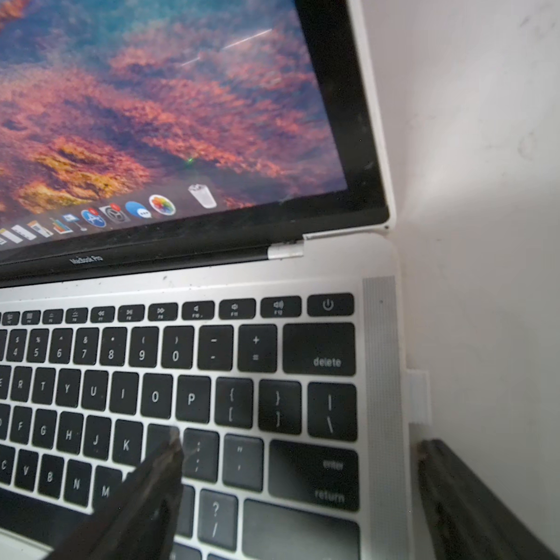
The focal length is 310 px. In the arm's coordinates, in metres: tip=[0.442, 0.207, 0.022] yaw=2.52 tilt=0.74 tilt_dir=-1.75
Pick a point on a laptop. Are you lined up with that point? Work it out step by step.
Laptop: pixel (122, 164)
Where the gripper would land if lowered vertically: (312, 449)
Error right in the image ≈ -0.050 m
Error up in the image ≈ 0.082 m
Image right, in the arm's axes = (cos(yaw), sin(yaw)) = (cos(2.52), sin(2.52)) = (-0.813, 0.582)
Image up, in the arm's axes = (-sin(yaw), cos(yaw)) = (-0.582, -0.813)
Move = error right × image right + error up × image up = -0.050 × (-0.813, 0.582) + 0.082 × (-0.582, -0.813) = (-0.007, -0.096) m
New position = tip + move = (0.442, 0.207) + (-0.007, -0.096) = (0.435, 0.111) m
Length of the move = √((-0.007)² + (-0.096)²) = 0.096 m
Lined up (within 0.02 m)? 0.096 ≥ 0.02, so no
